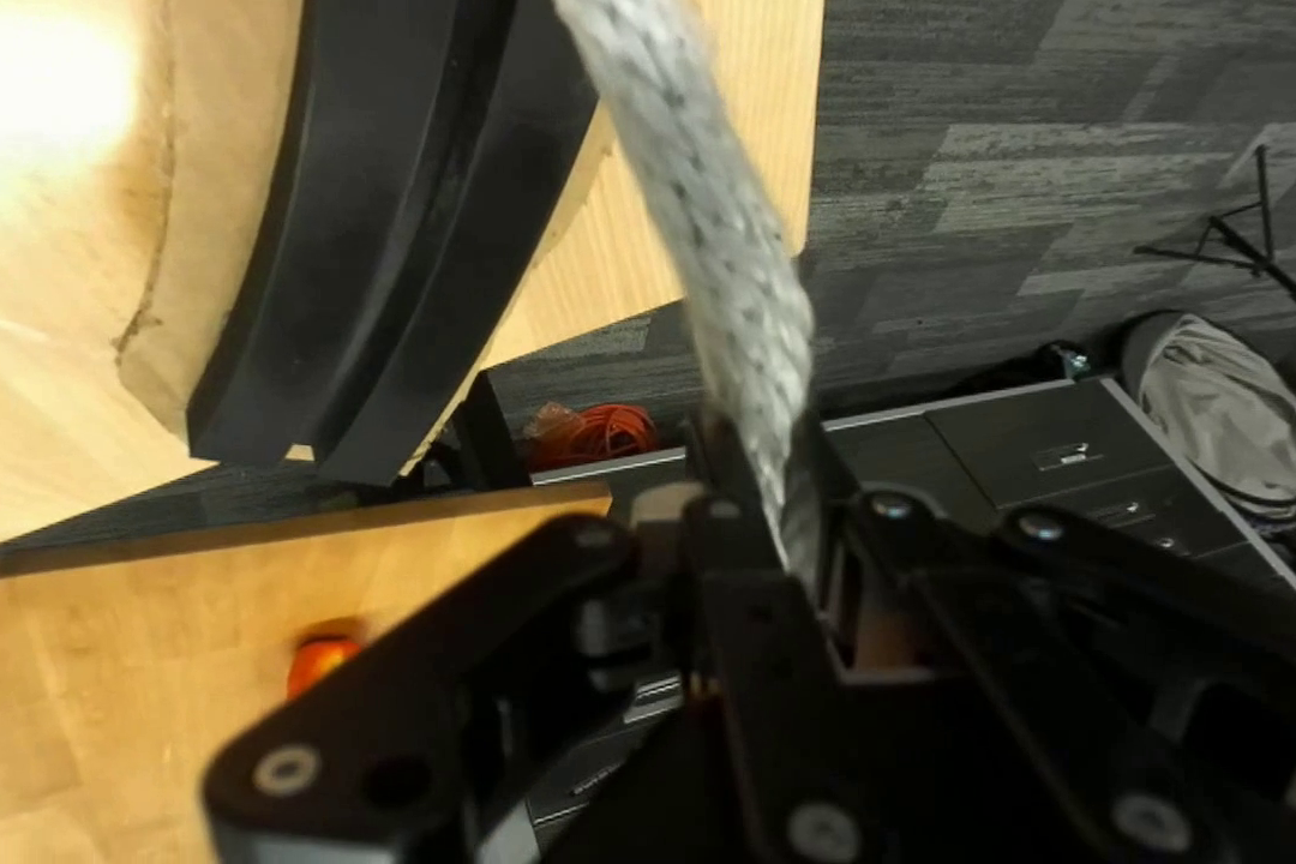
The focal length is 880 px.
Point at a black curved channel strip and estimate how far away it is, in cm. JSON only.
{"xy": [517, 139], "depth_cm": 20.5}
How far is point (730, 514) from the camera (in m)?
0.125
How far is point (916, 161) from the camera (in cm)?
159.9
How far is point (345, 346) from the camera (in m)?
0.239
